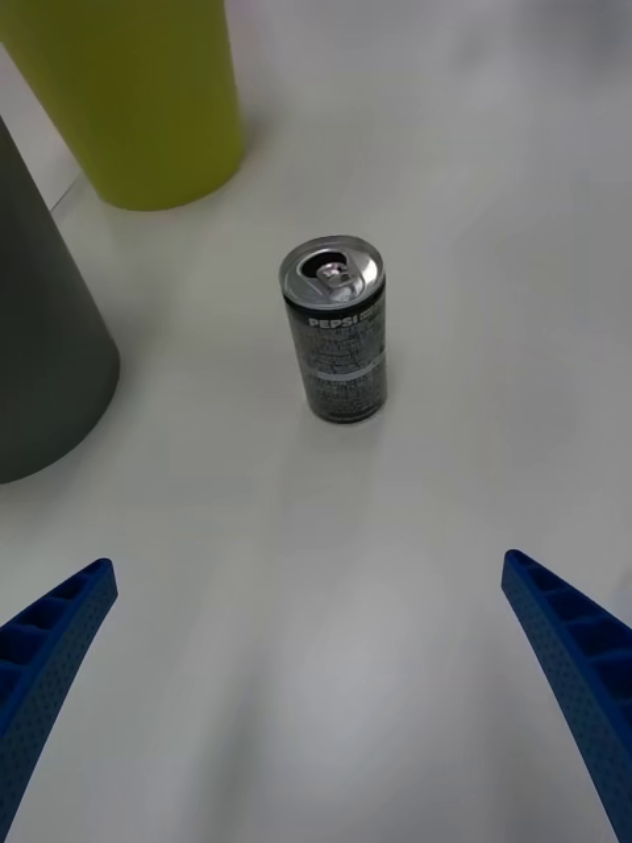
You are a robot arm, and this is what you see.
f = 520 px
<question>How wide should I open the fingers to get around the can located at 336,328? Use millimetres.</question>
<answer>48 mm</answer>
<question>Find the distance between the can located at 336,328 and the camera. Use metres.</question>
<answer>I'd say 0.251 m.</answer>
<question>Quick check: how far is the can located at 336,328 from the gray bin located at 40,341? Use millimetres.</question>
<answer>~164 mm</answer>
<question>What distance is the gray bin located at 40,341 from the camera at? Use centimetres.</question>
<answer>Around 28.3 cm.</answer>
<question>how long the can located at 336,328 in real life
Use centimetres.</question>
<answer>Around 10.9 cm long.</answer>
